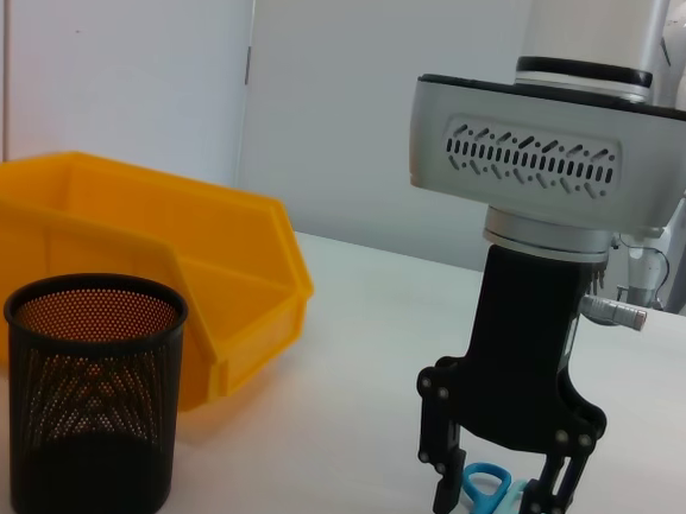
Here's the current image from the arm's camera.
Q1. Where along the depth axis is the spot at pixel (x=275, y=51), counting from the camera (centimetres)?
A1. about 84.6 centimetres

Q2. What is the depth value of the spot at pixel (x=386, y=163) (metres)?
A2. about 0.858 metres

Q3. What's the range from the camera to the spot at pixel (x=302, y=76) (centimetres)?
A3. about 84.8 centimetres

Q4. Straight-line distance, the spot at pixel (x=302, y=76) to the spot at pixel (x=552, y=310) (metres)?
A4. about 0.620 metres

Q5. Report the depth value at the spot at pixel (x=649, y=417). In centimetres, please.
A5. about 54.2 centimetres

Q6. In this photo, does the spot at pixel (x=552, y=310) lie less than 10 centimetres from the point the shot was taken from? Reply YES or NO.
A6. NO

